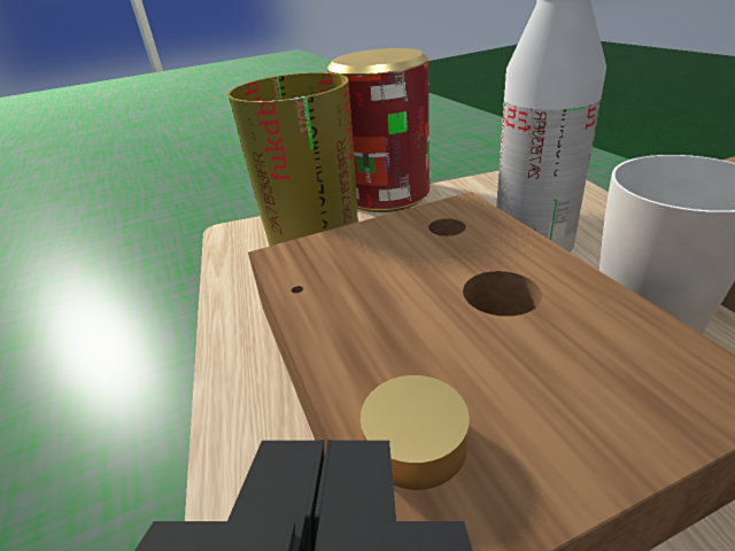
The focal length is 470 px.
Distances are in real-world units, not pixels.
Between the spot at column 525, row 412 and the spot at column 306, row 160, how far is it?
19.7 cm
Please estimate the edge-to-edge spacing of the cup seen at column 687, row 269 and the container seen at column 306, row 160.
15.5 cm
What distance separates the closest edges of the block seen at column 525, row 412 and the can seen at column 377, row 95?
6.9 cm
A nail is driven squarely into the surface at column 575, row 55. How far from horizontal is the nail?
22°
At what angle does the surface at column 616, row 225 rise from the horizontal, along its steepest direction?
87°
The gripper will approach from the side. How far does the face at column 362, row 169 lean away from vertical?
0°
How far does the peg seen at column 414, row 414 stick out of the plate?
1.3 cm
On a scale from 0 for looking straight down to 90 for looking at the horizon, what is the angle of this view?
56°
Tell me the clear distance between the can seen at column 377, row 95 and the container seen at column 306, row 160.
0.9 cm
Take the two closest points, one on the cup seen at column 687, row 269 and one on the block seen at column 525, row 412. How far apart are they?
1.1 cm
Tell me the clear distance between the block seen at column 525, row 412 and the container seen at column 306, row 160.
3.6 cm
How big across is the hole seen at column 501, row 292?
3.4 cm
